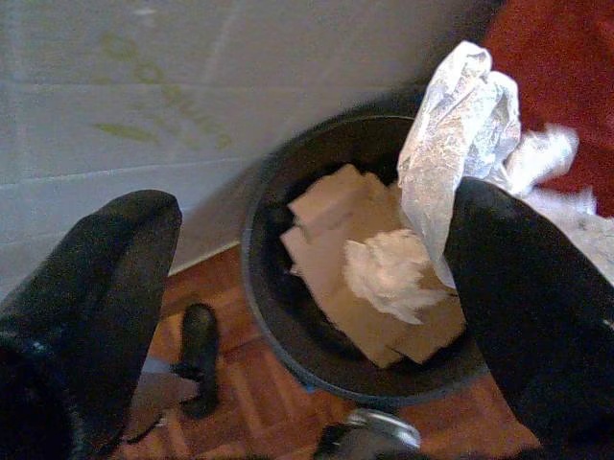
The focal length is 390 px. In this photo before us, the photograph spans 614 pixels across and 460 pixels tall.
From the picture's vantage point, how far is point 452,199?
8.9 cm

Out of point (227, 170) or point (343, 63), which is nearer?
point (343, 63)

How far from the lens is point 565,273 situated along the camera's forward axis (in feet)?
0.20

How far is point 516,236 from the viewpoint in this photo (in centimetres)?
7.1

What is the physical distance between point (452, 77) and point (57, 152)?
0.24 metres

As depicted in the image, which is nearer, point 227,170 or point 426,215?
point 426,215

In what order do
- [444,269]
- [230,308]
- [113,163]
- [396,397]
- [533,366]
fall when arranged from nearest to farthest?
[533,366] < [444,269] < [113,163] < [396,397] < [230,308]

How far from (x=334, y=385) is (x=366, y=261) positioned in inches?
6.29

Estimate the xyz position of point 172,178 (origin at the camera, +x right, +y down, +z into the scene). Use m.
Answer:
(-0.118, -0.044, 0.342)

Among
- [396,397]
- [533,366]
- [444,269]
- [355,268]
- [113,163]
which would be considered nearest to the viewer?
[533,366]

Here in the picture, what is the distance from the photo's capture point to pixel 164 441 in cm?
66.8

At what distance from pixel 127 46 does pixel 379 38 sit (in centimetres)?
18.1

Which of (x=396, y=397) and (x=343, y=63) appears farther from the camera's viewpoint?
(x=396, y=397)

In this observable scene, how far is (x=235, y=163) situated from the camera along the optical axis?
0.37 m

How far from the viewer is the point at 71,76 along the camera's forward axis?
197mm

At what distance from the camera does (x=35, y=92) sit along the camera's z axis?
0.642ft

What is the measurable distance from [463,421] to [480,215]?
626 millimetres

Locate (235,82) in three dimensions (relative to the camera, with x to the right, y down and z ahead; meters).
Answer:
(-0.047, -0.098, 0.259)

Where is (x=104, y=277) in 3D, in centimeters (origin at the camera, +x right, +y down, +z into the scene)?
(-3.3, 0.8, 6.3)

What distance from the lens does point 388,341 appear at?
452mm

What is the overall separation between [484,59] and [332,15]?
160 mm

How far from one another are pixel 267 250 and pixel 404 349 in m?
0.19

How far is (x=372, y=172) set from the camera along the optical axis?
1.557 ft
